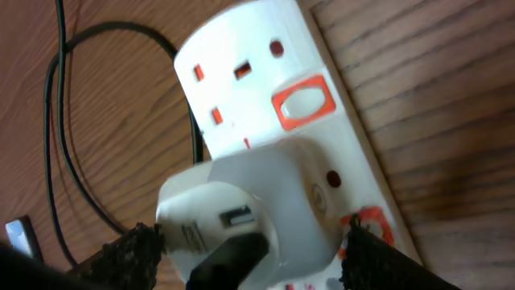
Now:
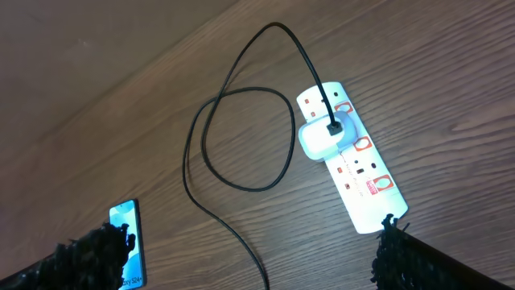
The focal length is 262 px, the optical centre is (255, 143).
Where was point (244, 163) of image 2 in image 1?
[128, 192]
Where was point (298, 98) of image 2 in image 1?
[177, 63]
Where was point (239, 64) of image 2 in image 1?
out of view
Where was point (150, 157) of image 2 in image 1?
[21, 156]
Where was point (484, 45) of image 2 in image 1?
out of view
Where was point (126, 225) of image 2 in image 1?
[24, 252]
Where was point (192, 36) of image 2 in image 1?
out of view
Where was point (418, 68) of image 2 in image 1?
out of view
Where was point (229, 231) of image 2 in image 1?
out of view
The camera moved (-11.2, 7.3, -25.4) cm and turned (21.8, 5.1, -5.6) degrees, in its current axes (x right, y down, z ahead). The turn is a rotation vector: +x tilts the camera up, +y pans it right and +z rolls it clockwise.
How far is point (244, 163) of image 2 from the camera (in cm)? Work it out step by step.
Same point in image 1: (128, 192)
Lens distortion: small
Corrected for the turn = (128, 192) rotated by (-21.8, -5.1, 5.6) degrees = (64, 298)
Disparity in x = 64 − 244 = -180 px
Pixels from centre = 64 − 255 = -191 px
Depth = (focal length × move right − pixels from centre × move ahead) / disparity = (262 × (-11.2) − (-191) × (-25.4)) / (-180) = (-2934.4 − 4851.4) / (-180) = -7785.8 / (-180) = 43.3 cm
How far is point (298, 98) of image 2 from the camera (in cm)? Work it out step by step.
Same point in image 1: (177, 63)
Lens distortion: small
Corrected for the turn = (177, 63) rotated by (-21.8, -5.1, 5.6) degrees = (158, 156)
Disparity in x = 158 − 298 = -140 px
Pixels from centre = 158 − 255 = -97 px
Depth = (focal length × move right − pixels from centre × move ahead) / disparity = (262 × (-11.2) − (-97) × (-25.4)) / (-140) = (-2934.4 − 2463.8) / (-140) = -5398.2 / (-140) = 38.6 cm
